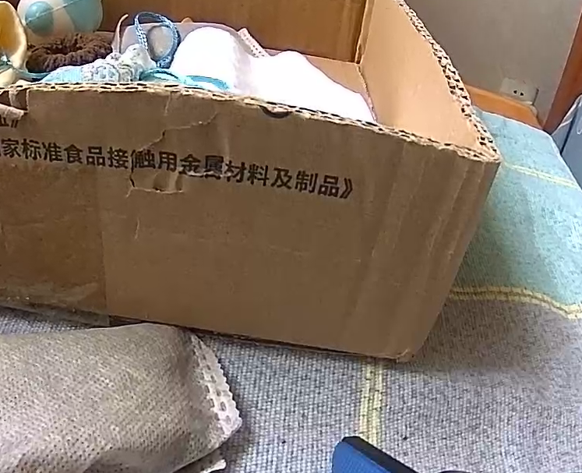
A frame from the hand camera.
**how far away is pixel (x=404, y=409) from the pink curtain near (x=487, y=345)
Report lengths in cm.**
Not found

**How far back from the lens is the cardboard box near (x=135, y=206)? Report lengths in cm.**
14.1 cm

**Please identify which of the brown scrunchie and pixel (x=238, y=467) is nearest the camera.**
Pixel (x=238, y=467)

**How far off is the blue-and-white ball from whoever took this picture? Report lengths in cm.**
28.0 cm

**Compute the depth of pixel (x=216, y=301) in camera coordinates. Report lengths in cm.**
16.1 cm

